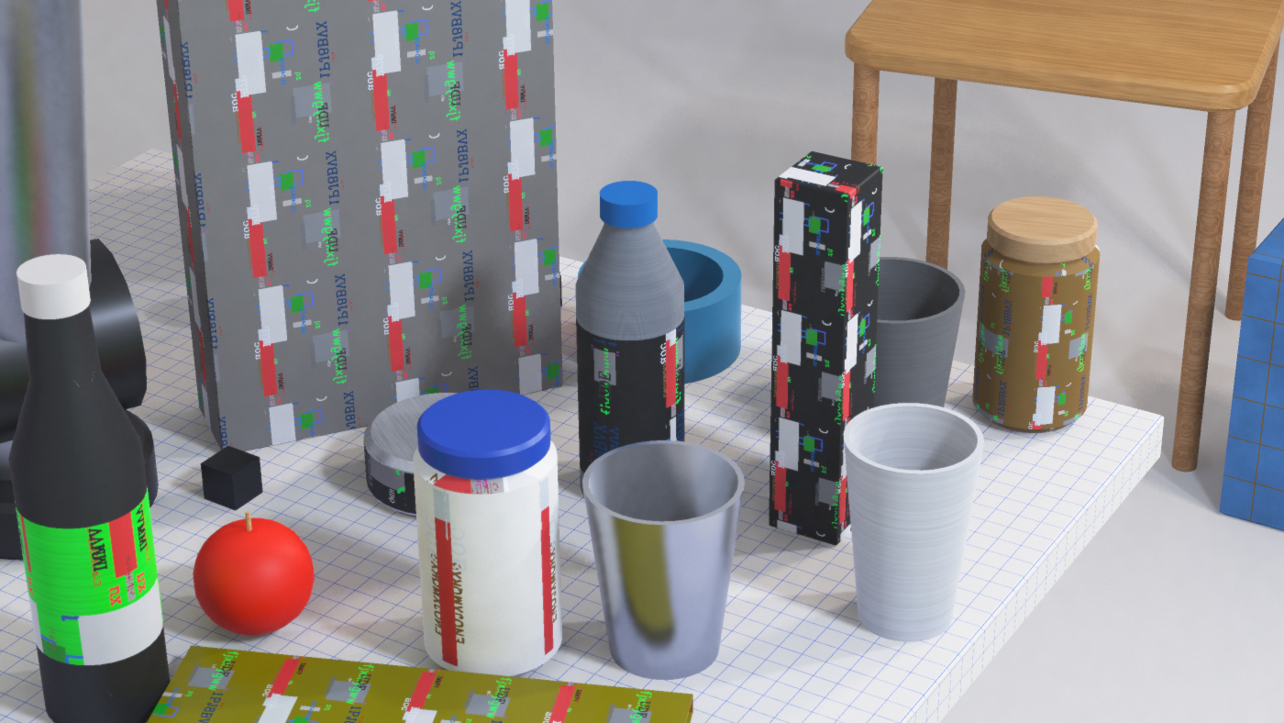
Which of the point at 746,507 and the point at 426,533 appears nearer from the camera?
the point at 426,533

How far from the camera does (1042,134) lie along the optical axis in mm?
3678

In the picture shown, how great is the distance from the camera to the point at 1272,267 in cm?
262.4

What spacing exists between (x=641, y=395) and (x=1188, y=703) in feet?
4.210

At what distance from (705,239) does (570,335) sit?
1.830 metres

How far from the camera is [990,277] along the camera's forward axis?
1.426 m

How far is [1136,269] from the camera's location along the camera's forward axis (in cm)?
330.0

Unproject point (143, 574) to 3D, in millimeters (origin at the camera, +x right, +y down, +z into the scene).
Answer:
(-232, 99, 1199)

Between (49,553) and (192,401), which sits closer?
(49,553)

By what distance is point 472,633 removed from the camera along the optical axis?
1.236 metres

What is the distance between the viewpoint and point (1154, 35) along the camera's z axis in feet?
9.076

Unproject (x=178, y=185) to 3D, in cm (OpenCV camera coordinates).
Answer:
(-25.5, -9.7, 141.8)

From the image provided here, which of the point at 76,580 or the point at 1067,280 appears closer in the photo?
the point at 76,580

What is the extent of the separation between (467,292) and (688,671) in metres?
0.303

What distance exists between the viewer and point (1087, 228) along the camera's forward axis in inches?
55.62

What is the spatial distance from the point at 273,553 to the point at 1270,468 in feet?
5.526

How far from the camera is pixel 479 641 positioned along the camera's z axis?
1.238 metres
